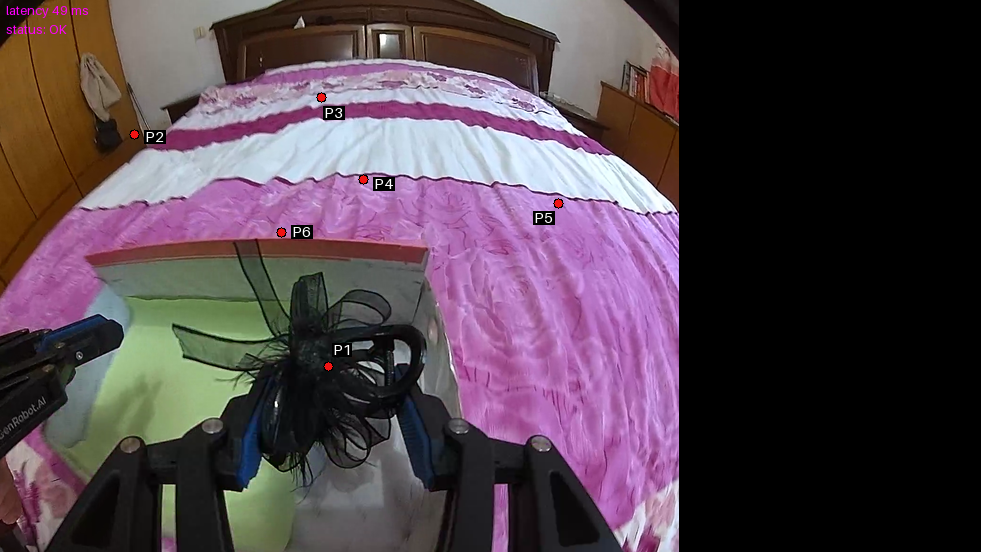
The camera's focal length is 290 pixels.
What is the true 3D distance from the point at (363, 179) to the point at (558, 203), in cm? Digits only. 28.5
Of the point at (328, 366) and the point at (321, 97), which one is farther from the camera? point at (321, 97)
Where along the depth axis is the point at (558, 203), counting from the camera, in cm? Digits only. 32.2
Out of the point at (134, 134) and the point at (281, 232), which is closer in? point at (281, 232)
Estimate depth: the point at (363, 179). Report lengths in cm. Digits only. 35.7
